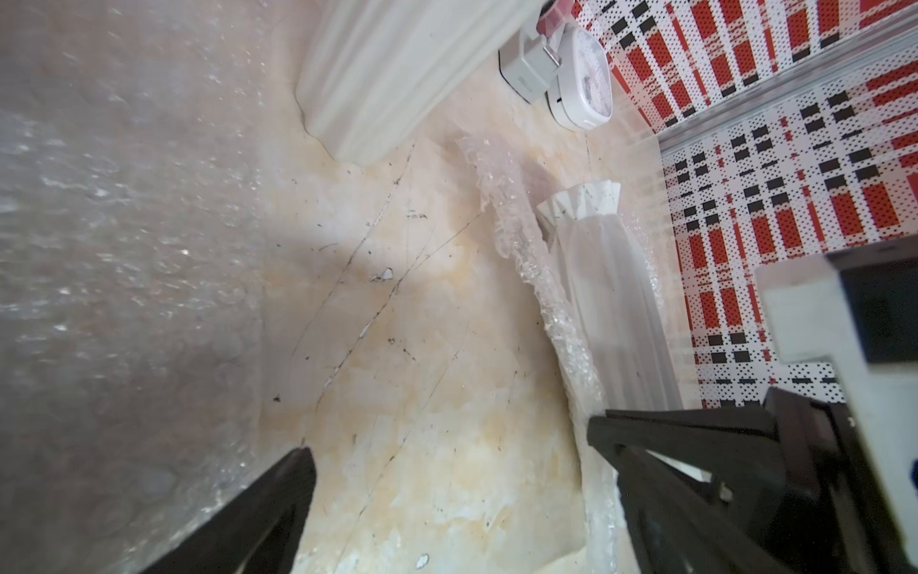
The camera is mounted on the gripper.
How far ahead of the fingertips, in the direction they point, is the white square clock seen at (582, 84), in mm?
345 millimetres
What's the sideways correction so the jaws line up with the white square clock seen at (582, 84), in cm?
13.1 centimetres to the right
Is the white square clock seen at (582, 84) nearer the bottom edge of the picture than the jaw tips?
no
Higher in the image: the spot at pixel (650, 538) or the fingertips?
the fingertips
